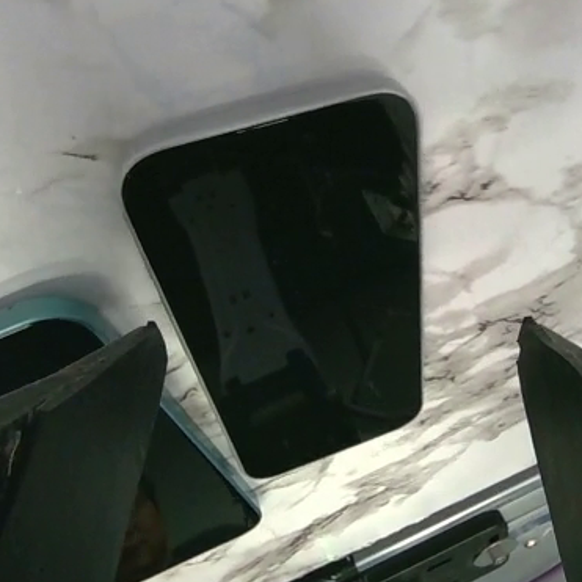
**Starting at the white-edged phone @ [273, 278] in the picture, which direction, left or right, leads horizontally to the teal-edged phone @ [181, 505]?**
left

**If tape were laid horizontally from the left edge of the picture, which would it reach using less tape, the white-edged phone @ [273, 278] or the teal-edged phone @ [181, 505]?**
the teal-edged phone

